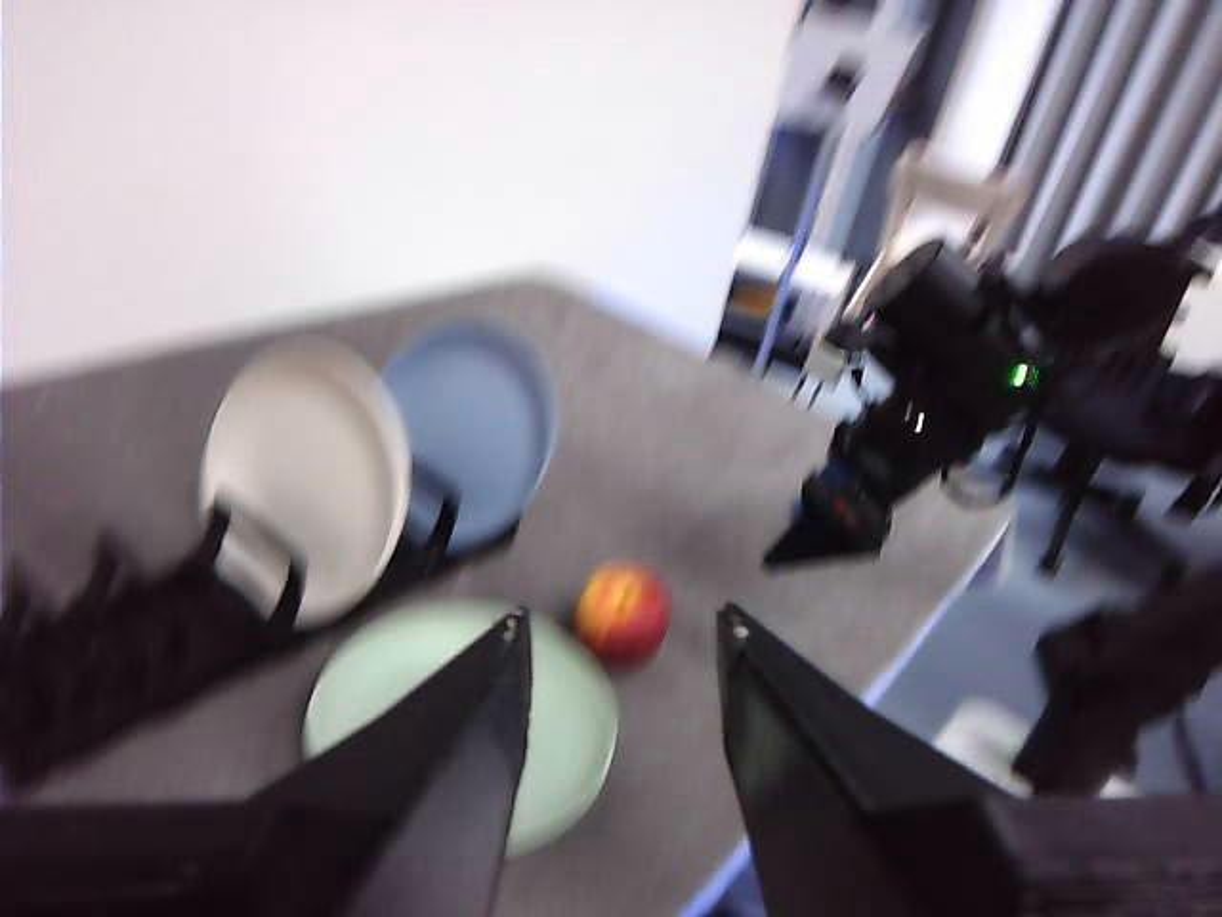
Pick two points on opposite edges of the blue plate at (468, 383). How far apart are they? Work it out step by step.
Physical span ≈ 19.1 cm
Edges: (459, 319), (492, 540)
Span in pixels = √((492 − 459)² + (540 − 319)²) = 223 px
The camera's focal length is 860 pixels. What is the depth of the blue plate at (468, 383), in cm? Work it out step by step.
Depth = focal length × physical span ÷ span in pixels = 860 × 19.1 ÷ 223 = 73.7 cm
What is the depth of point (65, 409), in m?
0.805
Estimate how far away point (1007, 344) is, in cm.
51.2
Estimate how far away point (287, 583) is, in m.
0.606
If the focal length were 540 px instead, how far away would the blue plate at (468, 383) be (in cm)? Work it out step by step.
Depth = focal length × physical span ÷ span in pixels = 540 × 19.1 ÷ 223 = 46.3 cm
